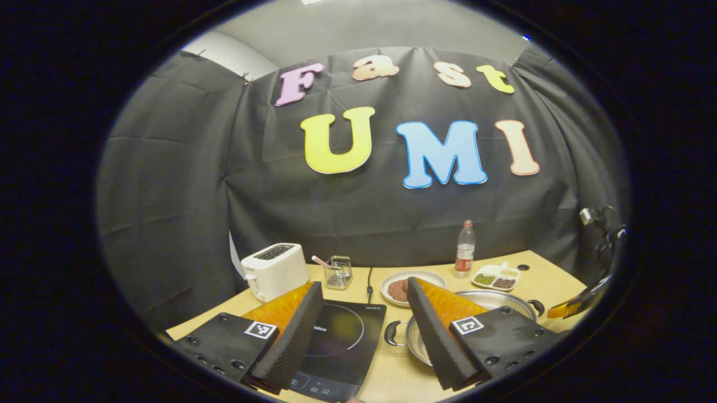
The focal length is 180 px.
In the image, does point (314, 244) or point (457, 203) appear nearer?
point (457, 203)

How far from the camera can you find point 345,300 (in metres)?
0.501

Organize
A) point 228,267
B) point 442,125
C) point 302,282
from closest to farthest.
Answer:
point 302,282 < point 442,125 < point 228,267

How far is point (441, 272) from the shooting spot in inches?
22.98

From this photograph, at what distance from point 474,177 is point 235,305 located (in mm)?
1060

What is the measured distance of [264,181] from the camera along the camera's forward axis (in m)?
0.800

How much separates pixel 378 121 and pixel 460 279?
2.597 feet

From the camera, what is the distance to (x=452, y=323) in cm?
6.5

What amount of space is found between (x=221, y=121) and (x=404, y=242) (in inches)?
50.47

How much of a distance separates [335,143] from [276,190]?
1.234ft

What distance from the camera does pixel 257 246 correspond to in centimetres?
84.8

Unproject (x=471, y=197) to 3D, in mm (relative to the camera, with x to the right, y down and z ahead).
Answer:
(463, -31, 628)

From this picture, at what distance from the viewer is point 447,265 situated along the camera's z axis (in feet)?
2.064

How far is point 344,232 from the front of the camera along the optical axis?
2.495 ft

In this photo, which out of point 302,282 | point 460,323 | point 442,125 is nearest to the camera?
point 460,323

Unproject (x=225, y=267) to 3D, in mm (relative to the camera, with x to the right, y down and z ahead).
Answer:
(-713, 386, 707)

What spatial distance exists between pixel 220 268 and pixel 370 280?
774mm

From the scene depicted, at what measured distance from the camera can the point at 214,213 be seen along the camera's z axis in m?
0.717

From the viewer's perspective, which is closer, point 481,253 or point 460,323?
point 460,323

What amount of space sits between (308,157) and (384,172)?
1.138ft

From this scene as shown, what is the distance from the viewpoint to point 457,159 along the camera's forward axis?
64.4 centimetres

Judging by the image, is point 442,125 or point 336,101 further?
point 336,101

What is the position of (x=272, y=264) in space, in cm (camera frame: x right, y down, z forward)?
(-25.4, 20.2, 46.0)
